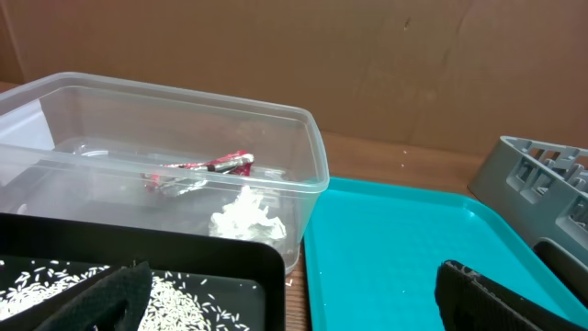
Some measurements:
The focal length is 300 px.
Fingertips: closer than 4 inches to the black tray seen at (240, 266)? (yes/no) No
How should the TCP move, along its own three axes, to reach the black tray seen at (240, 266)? 2.0 inches left; 5.2 inches down; 5.3 inches forward
